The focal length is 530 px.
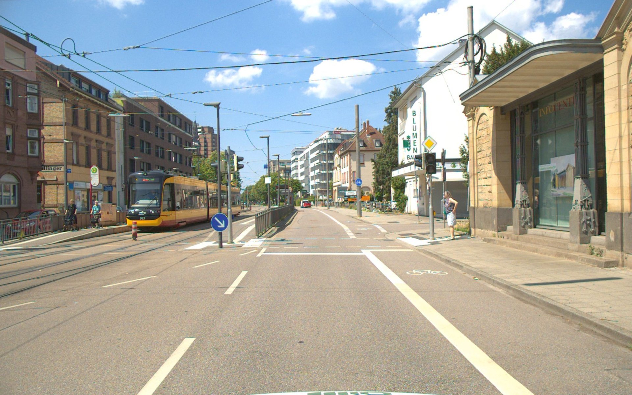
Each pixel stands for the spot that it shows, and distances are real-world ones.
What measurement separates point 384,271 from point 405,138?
100 ft

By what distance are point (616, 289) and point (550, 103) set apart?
764cm

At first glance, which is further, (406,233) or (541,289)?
(406,233)

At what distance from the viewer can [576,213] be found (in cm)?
1222

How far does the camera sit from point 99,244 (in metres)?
22.6

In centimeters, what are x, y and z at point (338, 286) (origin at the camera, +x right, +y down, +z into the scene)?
(32, 163, 986)

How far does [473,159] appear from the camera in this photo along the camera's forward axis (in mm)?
19435

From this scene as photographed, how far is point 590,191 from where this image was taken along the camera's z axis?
12.1 m

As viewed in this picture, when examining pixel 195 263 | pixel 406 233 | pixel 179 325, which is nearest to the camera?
pixel 179 325

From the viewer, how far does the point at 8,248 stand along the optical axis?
21.4m

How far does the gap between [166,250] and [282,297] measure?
10.7 metres

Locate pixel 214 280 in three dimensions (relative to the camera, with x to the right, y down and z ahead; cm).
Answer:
(-214, 165, 1065)

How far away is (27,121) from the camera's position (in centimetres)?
4373

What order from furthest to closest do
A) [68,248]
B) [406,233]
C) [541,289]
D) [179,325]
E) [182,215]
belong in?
[182,215] > [406,233] > [68,248] > [541,289] > [179,325]

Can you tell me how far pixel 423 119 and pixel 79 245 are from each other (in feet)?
88.7

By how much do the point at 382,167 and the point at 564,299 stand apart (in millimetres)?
62566

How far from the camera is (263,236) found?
2278cm

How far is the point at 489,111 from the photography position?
17.7 m

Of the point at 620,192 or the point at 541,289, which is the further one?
the point at 620,192

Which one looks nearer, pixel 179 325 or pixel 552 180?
pixel 179 325

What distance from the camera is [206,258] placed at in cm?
1490

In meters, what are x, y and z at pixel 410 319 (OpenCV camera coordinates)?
(1.20, 1.60, 7.13)

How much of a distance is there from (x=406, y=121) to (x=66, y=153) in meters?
32.6
